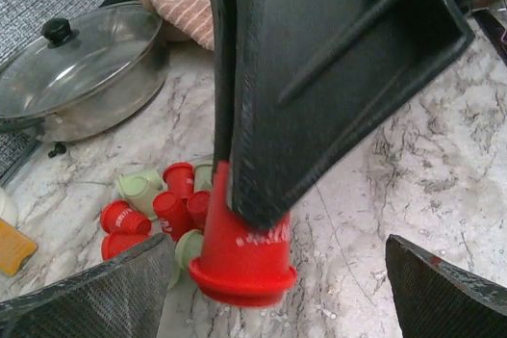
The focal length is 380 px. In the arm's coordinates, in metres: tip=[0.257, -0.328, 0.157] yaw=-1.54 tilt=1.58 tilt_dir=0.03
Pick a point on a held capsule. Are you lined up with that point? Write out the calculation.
Held capsule: pixel (243, 258)
Spot straight below the gripper: (265, 242)
Error right in the picture ~ 0.003 m
Error up in the picture ~ -0.025 m
Picture right, in the arm's axes = (cos(yaw), sin(yaw)) = (cos(-1.54), sin(-1.54)) = (0.031, -1.000)
Picture up, in the arm's axes = (-sin(yaw), cos(yaw)) = (1.000, 0.031)
Move = error right * picture right + error up * picture up = 0.003 * (0.031, -1.000) + (-0.025) * (1.000, 0.031) = (-0.025, -0.004) m
New position = tip + move = (0.257, -0.328) + (-0.025, -0.004) = (0.232, -0.332) m
Distance to move = sqrt((-0.025)**2 + (-0.004)**2) = 0.025 m
Lined up (within 0.02 m)? 0.025 >= 0.02, so no
